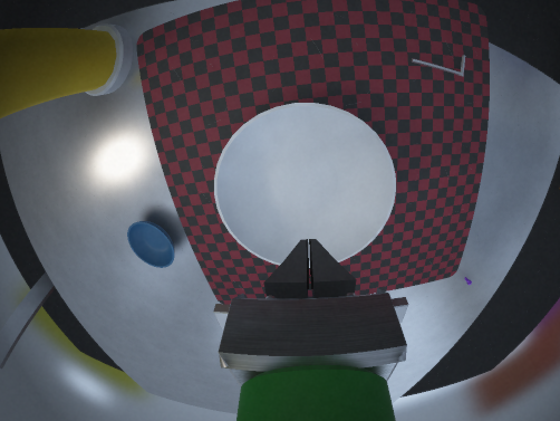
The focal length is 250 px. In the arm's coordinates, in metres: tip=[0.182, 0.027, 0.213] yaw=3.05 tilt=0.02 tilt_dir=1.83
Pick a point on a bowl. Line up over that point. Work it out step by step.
Bowl: pixel (305, 182)
Where the gripper would land: (305, 176)
Error right in the image ≈ 0.000 m
Error up in the image ≈ -0.007 m
Image right, in the arm's axes = (cos(yaw), sin(yaw)) = (cos(3.05), sin(3.05)) = (-0.996, 0.091)
Image up, in the arm's axes = (-sin(yaw), cos(yaw)) = (-0.091, -0.996)
Move = error right · image right + error up · image up = 0.000 · (-0.996, 0.091) + (-0.007) · (-0.091, -0.996) = (0.001, 0.007) m
New position = tip + move = (0.182, 0.027) + (0.001, 0.007) = (0.183, 0.034) m
Length of the move = √(0.001² + 0.007²) = 0.007 m
Lined up already (within 0.02 m)? 0.007 < 0.02, so yes
